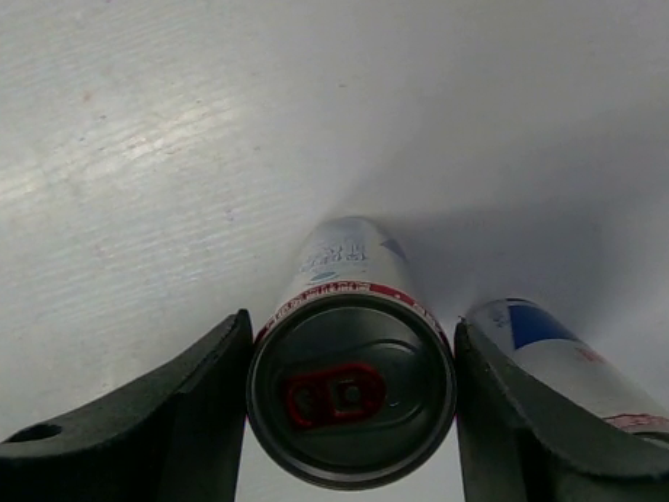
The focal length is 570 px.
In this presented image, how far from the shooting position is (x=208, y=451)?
0.104 m

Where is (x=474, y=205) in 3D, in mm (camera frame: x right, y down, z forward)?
(65, -21, 258)

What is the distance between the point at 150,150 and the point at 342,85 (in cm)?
9.0

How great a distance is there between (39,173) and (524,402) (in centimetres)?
24.5

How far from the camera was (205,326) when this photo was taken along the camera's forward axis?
0.898 ft

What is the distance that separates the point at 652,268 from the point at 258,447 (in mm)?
211

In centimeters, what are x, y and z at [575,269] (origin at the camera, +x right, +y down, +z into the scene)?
(11.4, 0.9, 26.2)

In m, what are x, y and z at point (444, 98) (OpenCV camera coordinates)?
(0.049, -0.068, 0.251)

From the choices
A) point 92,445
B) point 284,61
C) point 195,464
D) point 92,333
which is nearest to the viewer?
point 92,445

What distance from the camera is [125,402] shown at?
0.300 feet

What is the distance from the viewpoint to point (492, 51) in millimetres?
246

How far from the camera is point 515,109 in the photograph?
250 millimetres

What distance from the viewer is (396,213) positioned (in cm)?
26.0

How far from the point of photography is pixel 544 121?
0.250m

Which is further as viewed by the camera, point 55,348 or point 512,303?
point 55,348

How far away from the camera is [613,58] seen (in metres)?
0.244

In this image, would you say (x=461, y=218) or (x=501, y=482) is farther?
(x=461, y=218)

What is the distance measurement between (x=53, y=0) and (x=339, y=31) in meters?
0.121

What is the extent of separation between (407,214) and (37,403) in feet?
0.657

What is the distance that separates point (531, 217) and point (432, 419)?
0.510 feet

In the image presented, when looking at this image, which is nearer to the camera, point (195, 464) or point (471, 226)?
point (195, 464)

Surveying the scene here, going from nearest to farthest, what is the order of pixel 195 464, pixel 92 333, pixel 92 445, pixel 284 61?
pixel 92 445, pixel 195 464, pixel 284 61, pixel 92 333

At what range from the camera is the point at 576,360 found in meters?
0.181
